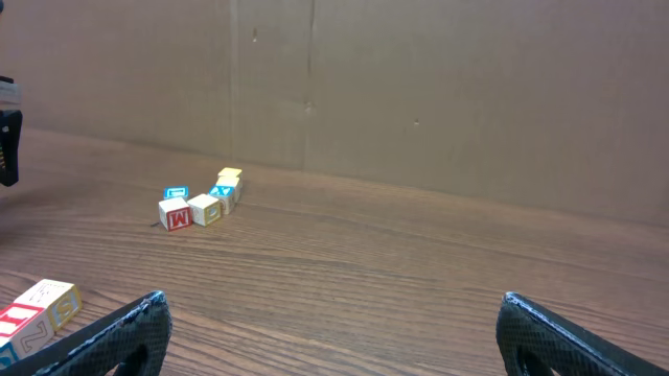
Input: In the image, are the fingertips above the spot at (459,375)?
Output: yes
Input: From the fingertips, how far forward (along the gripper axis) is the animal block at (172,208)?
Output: around 30.6 cm
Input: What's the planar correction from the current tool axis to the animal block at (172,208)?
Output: left by 20.4 cm, down by 13.3 cm
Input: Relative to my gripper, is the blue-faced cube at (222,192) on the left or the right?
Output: left
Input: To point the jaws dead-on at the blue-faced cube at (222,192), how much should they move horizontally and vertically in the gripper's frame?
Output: left by 15.7 cm, down by 13.6 cm
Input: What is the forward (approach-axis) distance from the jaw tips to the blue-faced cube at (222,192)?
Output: around 35.9 cm
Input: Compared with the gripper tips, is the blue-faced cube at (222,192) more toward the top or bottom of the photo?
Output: top
